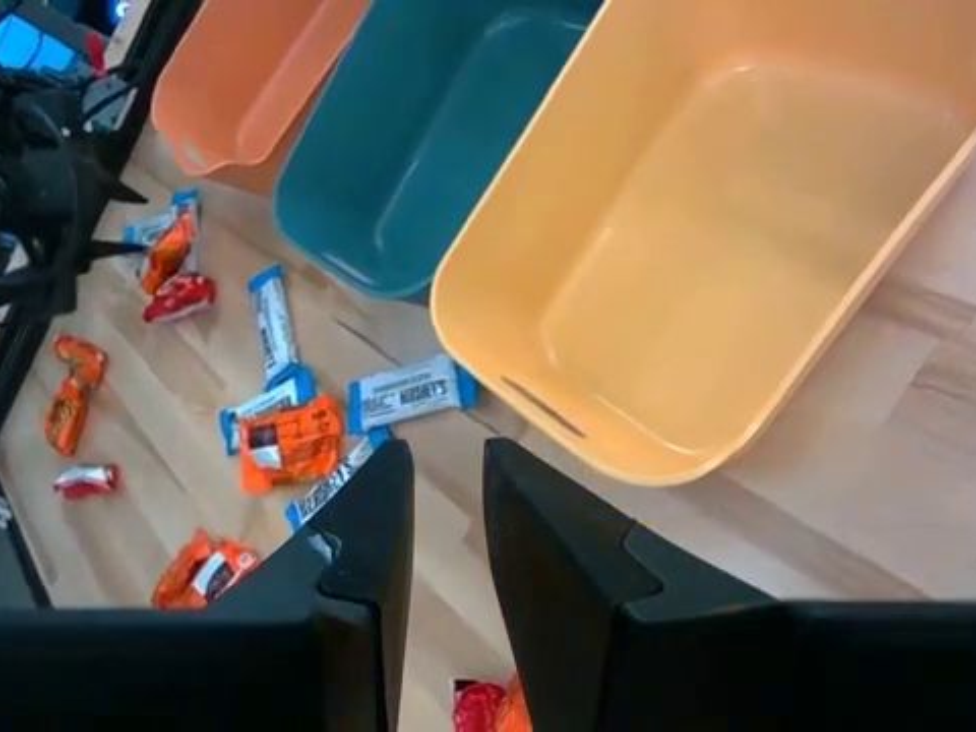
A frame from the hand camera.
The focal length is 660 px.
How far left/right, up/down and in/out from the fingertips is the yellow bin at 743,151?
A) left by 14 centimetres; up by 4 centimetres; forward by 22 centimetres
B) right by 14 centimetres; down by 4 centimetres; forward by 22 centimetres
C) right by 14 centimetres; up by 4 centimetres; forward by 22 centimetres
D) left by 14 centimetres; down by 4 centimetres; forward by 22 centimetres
C)
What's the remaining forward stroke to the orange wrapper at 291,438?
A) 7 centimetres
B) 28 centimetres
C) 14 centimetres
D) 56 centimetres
B)
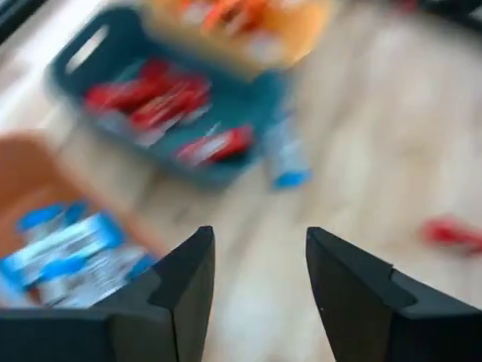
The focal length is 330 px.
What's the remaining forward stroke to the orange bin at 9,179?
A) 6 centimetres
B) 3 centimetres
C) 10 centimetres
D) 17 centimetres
D)
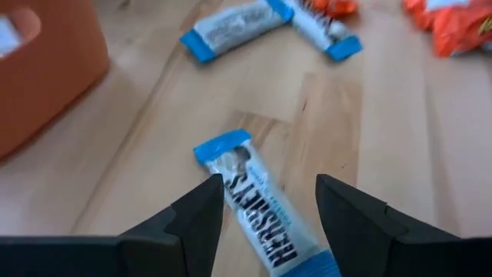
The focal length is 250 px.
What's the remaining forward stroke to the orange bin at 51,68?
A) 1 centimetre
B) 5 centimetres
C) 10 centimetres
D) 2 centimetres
B)
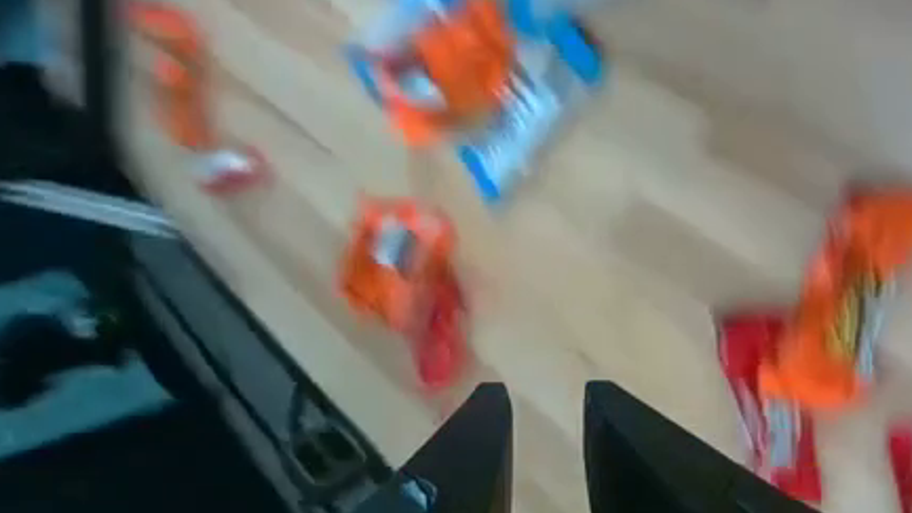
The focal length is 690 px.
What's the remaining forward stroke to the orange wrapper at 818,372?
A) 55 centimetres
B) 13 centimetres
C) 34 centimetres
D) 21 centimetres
B)
